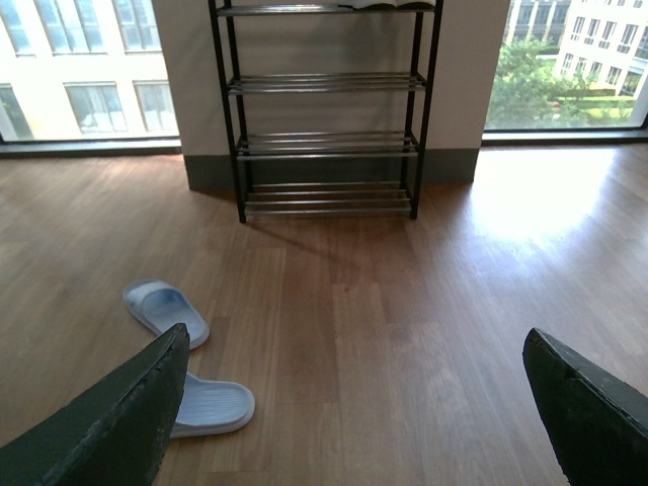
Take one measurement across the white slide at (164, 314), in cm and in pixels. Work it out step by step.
Physical span: about 9.2 cm
Edges: (150, 329), (183, 296)
Span in pixels = sqrt((183 - 150)^2 + (329 - 296)^2) = 47 px
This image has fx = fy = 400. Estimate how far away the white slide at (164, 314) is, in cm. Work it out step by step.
Depth = focal length * physical span / span in pixels = 400 * 9.2 / 47 = 78.3 cm
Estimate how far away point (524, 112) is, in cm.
162.6
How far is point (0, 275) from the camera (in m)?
0.931
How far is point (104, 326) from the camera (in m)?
0.804
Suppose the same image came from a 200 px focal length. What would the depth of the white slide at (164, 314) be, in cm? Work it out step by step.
Depth = focal length * physical span / span in pixels = 200 * 9.2 / 47 = 39.1 cm
